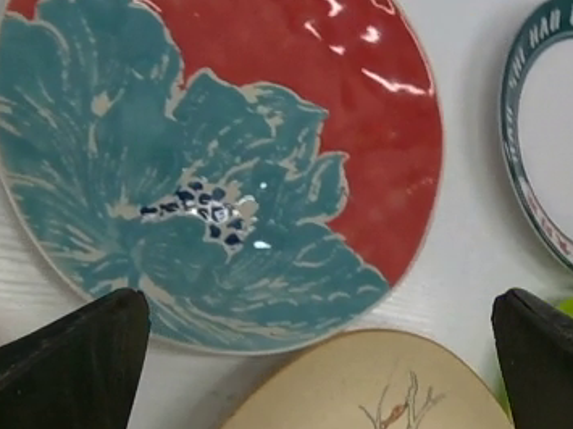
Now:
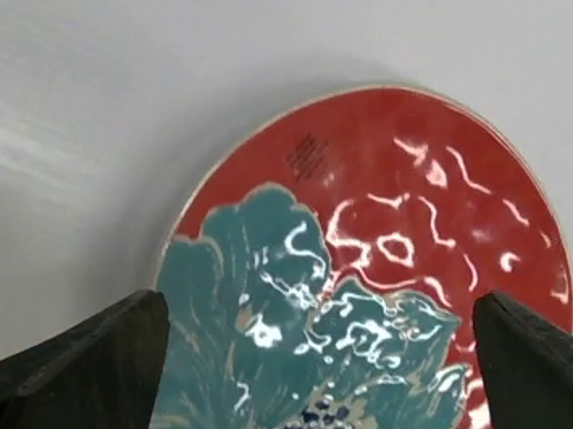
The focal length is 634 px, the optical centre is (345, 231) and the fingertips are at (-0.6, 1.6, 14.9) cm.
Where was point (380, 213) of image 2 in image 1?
[224, 12]
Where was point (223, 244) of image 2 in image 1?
[64, 32]
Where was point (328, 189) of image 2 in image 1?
out of view
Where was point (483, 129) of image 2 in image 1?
out of view
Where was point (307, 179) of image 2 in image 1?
out of view
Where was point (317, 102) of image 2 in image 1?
out of view
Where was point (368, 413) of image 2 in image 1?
[246, 194]
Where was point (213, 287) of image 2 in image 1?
[62, 71]
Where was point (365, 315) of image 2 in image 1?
[226, 104]
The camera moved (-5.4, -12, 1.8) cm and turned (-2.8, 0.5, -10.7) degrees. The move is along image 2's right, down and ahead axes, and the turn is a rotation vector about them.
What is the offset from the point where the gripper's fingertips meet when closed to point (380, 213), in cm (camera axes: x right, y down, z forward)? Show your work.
In image 1: (224, 12)
Lens distortion: small
With the camera's turn undone = (224, 12) rotated by (2.8, -0.5, 10.7) degrees = (263, -43)
Disparity in y = -43 - 213 = -256 px
Pixels from centre = -43 - 231 = -274 px
Depth = (focal length * move down - pixels from centre * move ahead) / disparity = (634 * (-12) - (-274) * 1.8) / (-256) = (-7608 - (-493.2)) / (-256) = -7114.8 / (-256) = 27.8 cm
Right of the camera = (x - centre x) * depth / focal length = (380 - 345) * 27.8 / 634 = 1.5 cm
Down from the camera = (y - centre y) * depth / focal length = (213 - 231) * 27.8 / 634 = -0.8 cm
Offset = (right, down, depth) - fingertips = (1.5, -0.8, 27.8) - (-0.6, 1.6, 14.9) = (2.1, -2.4, 12.9) cm
Between the fingers? no
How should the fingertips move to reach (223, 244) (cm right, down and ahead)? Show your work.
In image 1: (64, 32)
Lens distortion: small
With the camera's turn undone = (64, 32) rotated by (2.8, -0.5, 10.7) degrees = (98, -54)
Disparity in y = -54 - 244 = -298 px
Pixels from centre = -54 - 231 = -285 px
Depth = (focal length * move down - pixels from centre * move ahead) / disparity = (634 * (-12) - (-285) * 1.8) / (-298) = (-7608 - (-513)) / (-298) = -7095 / (-298) = 23.8 cm
Right of the camera = (x - centre x) * depth / focal length = (223 - 345) * 23.8 / 634 = -4.6 cm
Down from the camera = (y - centre y) * depth / focal length = (244 - 231) * 23.8 / 634 = 0.5 cm
Offset = (right, down, depth) - fingertips = (-4.6, 0.5, 23.8) - (-0.6, 1.6, 14.9) = (-4.0, -1.1, 8.9) cm
Between the fingers? no
